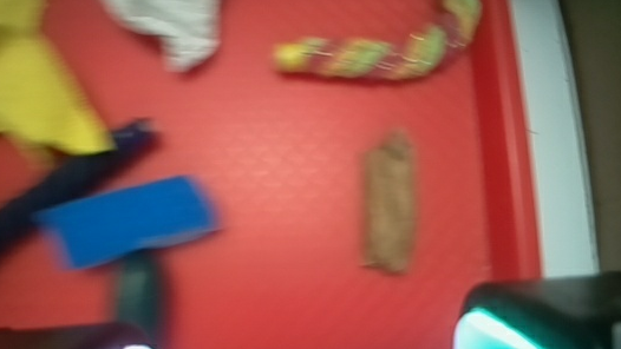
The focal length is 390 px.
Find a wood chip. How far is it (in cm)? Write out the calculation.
Position in the image: (387, 217)
Edge pixels: (389, 135), (389, 271)
Apparent size = 271 − 135 = 136 px
Real size ≈ 6.7 cm
Distance = focal length × real size ÷ apparent size = 390 × 6.7 ÷ 136 = 19.2 cm
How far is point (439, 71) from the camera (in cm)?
20.0
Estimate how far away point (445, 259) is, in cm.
19.0
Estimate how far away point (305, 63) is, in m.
0.189
